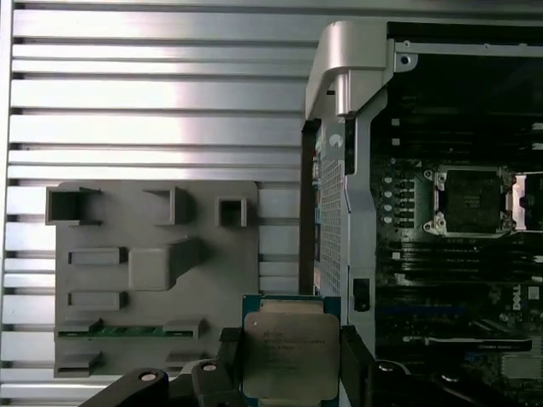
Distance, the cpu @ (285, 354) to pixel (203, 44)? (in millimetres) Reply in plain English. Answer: Approximately 350 millimeters.
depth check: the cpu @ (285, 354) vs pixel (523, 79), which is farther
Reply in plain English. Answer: Pixel (523, 79) is farther.
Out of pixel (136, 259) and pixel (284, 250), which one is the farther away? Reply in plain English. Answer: My answer is pixel (284, 250).
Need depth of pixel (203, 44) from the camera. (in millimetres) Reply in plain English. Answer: 383 millimeters, roughly.
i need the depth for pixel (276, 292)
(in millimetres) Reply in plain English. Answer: 370 millimeters.
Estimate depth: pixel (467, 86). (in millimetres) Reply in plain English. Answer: 274 millimeters, roughly.
